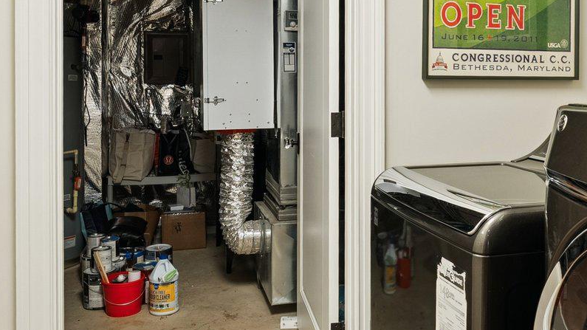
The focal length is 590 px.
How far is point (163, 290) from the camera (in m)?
3.079
